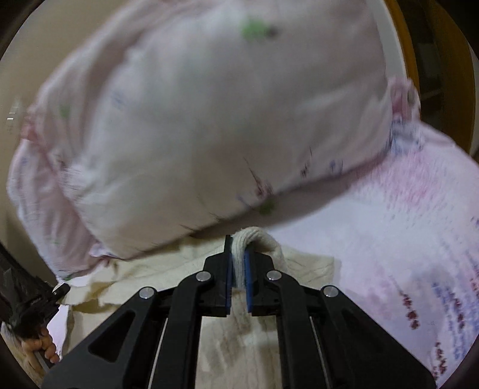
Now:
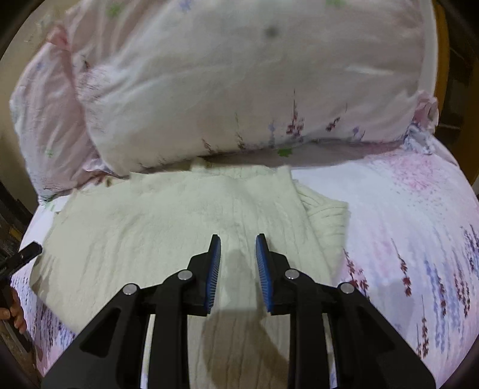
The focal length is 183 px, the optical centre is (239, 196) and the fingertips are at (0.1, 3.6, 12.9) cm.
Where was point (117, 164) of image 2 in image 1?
[117, 250]
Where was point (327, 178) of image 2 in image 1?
[313, 231]
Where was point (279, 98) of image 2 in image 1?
[234, 170]
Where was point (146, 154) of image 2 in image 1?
[137, 241]
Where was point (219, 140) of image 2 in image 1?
[195, 221]
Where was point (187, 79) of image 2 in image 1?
[145, 178]
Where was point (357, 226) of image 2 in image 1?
[349, 276]
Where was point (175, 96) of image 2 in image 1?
[142, 195]
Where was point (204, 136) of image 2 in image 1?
[180, 222]
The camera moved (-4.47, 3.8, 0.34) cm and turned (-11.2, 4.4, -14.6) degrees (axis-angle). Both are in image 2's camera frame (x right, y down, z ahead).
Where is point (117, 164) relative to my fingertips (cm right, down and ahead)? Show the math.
Same point in image 1: (117, 250)
Lens distortion: too large to triangulate
Estimated depth ≈ 24.7 cm
Right of the camera ≈ -19.8 cm
Down from the camera ≈ -5.3 cm
Offset = (right, down, depth) - fingertips = (-19.8, -5.3, 24.7) - (0.1, 3.6, 12.9) = (-19.9, -8.9, 11.8) cm
Between the fingers? no
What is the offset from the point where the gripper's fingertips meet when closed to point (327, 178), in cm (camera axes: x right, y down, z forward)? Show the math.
Same point in image 1: (313, 231)
Lens distortion: too large to triangulate
Estimated depth ≈ 19.9 cm
Right of the camera ≈ 10.5 cm
Down from the camera ≈ -2.2 cm
Offset = (right, down, depth) - fingertips = (10.5, -2.2, 19.9) - (0.1, 3.6, 12.9) = (10.4, -5.8, 7.0) cm
Between the fingers? no
